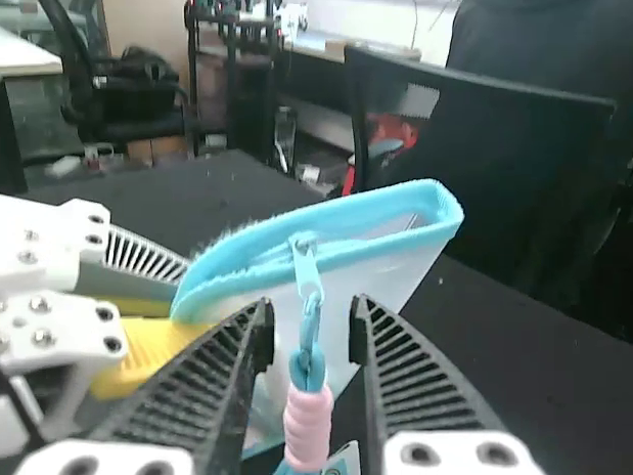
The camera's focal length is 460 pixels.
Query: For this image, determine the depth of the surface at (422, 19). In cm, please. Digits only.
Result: 244
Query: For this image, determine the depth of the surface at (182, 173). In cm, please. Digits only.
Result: 67
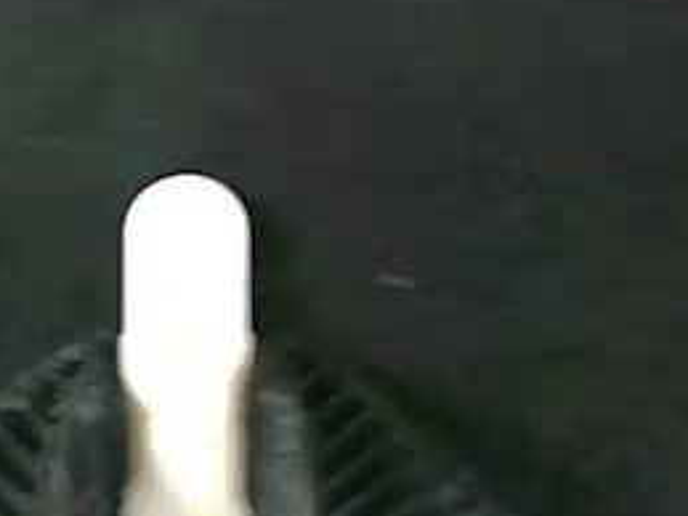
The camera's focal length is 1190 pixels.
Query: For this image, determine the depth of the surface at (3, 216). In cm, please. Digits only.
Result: 12
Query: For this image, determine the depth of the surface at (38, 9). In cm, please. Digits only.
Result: 11
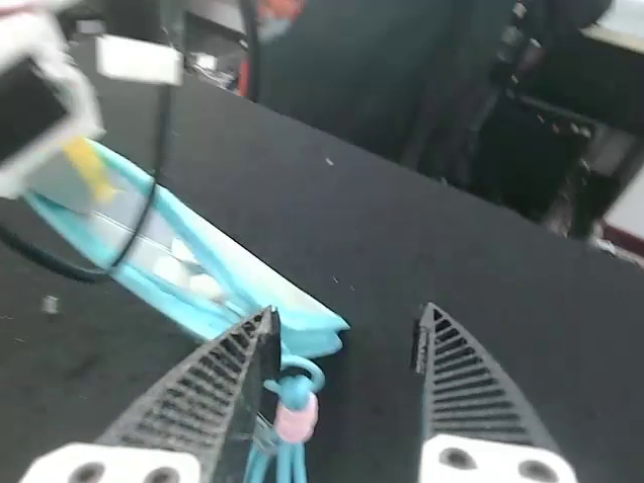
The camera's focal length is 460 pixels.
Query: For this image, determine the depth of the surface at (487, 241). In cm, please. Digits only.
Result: 43
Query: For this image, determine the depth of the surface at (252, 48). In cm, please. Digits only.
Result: 91
